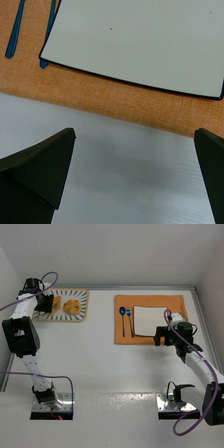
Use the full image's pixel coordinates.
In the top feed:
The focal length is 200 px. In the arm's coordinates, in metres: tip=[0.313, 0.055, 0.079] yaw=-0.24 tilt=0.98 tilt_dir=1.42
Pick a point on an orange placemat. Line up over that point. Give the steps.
Orange placemat: at (123, 96)
Going straight down, the gripper lands at: (145, 130)
Gap right in the picture ≈ -0.022 m
Gap up in the picture ≈ 0.040 m
Picture right, in the arm's axes = (cos(yaw), sin(yaw)) = (cos(-0.24), sin(-0.24)) = (0.971, -0.238)
Picture up, in the arm's axes = (-sin(yaw), cos(yaw)) = (0.238, 0.971)
Move = gap right × picture right + gap up × picture up = -0.022 × (0.971, -0.238) + 0.040 × (0.238, 0.971) = (-0.012, 0.044) m
New position = tip + move = (0.313, 0.055) + (-0.012, 0.044) = (0.301, 0.099) m
Length of the move = √((-0.012)² + 0.044²) = 0.046 m
Lined up before the move (within 0.02 m)? 0.046 ≥ 0.02, so no
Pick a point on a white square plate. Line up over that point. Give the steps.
White square plate: at (144, 24)
Going straight down, the gripper lands at: (145, 130)
Gap right in the picture ≈ 0.003 m
Gap up in the picture ≈ 0.127 m
Picture right, in the arm's axes = (cos(yaw), sin(yaw)) = (cos(-0.24), sin(-0.24)) = (0.971, -0.238)
Picture up, in the arm's axes = (-sin(yaw), cos(yaw)) = (0.238, 0.971)
Move = gap right × picture right + gap up × picture up = 0.003 × (0.971, -0.238) + 0.127 × (0.238, 0.971) = (0.033, 0.123) m
New position = tip + move = (0.313, 0.055) + (0.033, 0.123) = (0.346, 0.178) m
Length of the move = √(0.033² + 0.123²) = 0.127 m
Lined up before the move (within 0.02 m)? 0.127 ≥ 0.02, so no
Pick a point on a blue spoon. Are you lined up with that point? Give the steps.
Blue spoon: at (16, 20)
Going straight down, the gripper lands at: (145, 130)
Gap right in the picture ≈ -0.171 m
Gap up in the picture ≈ 0.150 m
Picture right, in the arm's axes = (cos(yaw), sin(yaw)) = (cos(-0.24), sin(-0.24)) = (0.971, -0.238)
Picture up, in the arm's axes = (-sin(yaw), cos(yaw)) = (0.238, 0.971)
Move = gap right × picture right + gap up × picture up = -0.171 × (0.971, -0.238) + 0.150 × (0.238, 0.971) = (-0.130, 0.186) m
New position = tip + move = (0.313, 0.055) + (-0.130, 0.186) = (0.183, 0.241) m
Length of the move = √((-0.130)² + 0.186²) = 0.227 m
Lined up (within 0.02 m)? 0.227 ≥ 0.02, so no
